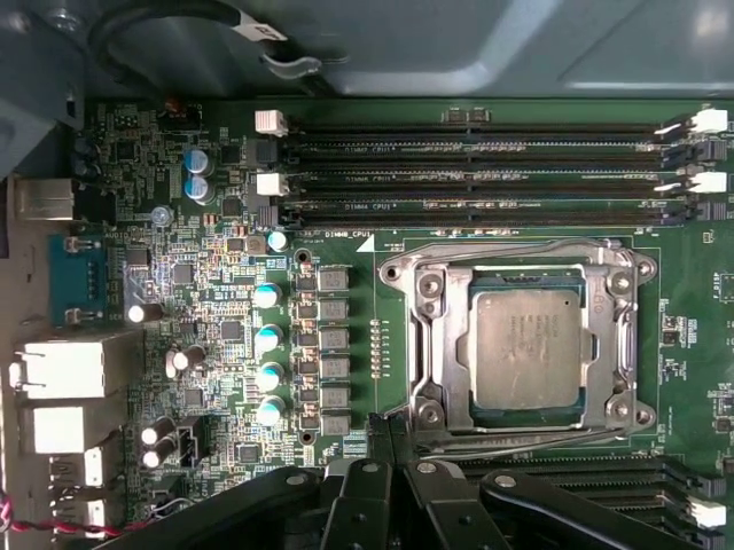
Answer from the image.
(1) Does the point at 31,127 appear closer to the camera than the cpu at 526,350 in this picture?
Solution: Yes
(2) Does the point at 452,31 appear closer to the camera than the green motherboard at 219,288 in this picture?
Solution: Yes
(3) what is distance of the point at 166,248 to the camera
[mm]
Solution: About 165 mm
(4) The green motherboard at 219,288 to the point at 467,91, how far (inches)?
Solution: About 4.6 in
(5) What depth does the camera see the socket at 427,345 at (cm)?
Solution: About 16.4 cm
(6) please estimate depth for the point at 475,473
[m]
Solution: About 0.167 m
